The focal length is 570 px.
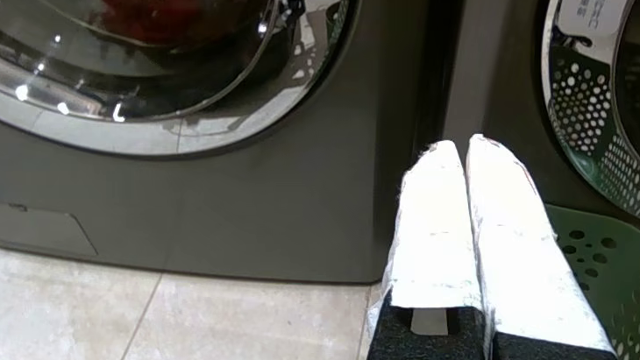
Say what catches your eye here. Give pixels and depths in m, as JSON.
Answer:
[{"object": "basket", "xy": [635, 300], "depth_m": 0.626}]

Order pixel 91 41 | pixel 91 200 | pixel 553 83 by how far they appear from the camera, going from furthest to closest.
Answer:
1. pixel 91 200
2. pixel 91 41
3. pixel 553 83

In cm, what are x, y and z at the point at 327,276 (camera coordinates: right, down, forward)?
(1.4, 15.1, 91.2)

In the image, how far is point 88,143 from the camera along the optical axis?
728mm

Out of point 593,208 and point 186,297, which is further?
point 186,297

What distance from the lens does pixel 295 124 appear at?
666 mm

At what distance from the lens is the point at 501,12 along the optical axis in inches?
19.24

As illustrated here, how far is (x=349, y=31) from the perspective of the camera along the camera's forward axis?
0.558 metres

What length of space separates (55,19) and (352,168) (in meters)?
0.349

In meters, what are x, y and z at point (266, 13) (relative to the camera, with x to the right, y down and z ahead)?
(-0.049, -0.160, 0.562)

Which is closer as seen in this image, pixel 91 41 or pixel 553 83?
pixel 553 83

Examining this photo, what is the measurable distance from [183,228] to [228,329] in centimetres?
17.7

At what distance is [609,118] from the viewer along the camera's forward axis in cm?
52.2

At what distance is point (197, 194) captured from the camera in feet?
2.597

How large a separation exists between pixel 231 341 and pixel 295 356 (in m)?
0.100

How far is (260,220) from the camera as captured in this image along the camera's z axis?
0.815 metres

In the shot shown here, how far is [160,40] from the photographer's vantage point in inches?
24.50

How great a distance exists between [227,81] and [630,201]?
0.464m
